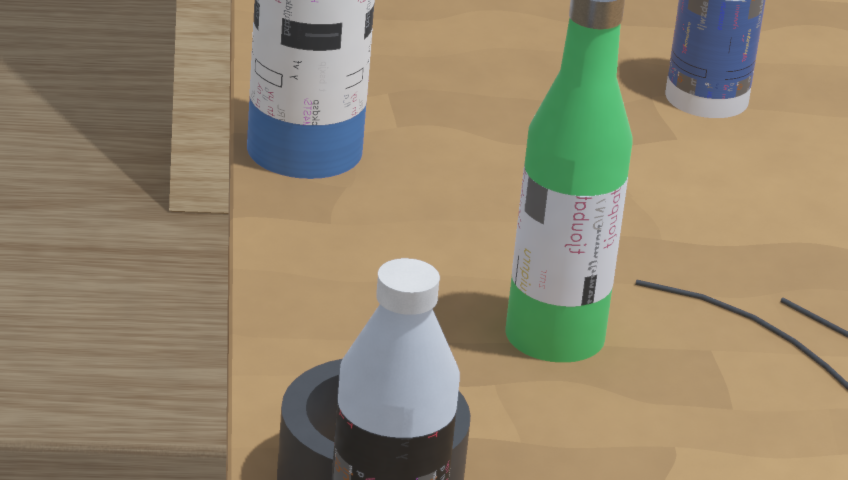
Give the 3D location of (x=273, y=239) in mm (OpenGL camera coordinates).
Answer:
(-93, 0, -1713)

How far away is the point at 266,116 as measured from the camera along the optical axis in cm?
176.4

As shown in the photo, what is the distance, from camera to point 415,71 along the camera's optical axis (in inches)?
75.23

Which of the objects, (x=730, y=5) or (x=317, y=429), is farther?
(x=730, y=5)

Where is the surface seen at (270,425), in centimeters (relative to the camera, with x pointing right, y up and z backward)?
(-8.6, -10.4, -154.8)

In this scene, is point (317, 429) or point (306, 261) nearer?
point (317, 429)

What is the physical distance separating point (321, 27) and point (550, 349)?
26.1 centimetres

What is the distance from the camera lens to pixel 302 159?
1770mm

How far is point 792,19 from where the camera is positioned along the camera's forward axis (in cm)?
202.4

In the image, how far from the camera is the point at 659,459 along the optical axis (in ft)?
5.085

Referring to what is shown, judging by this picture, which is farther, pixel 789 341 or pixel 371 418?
pixel 789 341

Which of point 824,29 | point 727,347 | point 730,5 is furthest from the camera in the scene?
point 824,29

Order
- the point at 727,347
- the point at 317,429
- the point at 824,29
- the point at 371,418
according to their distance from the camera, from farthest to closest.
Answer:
1. the point at 824,29
2. the point at 727,347
3. the point at 317,429
4. the point at 371,418

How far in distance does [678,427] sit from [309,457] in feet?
0.786

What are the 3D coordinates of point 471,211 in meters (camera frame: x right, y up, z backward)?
(0.030, 0.018, -1.760)

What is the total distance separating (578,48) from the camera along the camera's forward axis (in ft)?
5.025

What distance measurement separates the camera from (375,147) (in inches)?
71.58

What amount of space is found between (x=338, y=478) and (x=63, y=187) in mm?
1801

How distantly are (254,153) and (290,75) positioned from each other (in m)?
0.073

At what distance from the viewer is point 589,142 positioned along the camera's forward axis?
154.8cm

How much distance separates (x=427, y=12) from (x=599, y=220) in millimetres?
450

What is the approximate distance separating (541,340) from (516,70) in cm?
35.4

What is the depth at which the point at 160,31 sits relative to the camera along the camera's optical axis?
11.415 feet
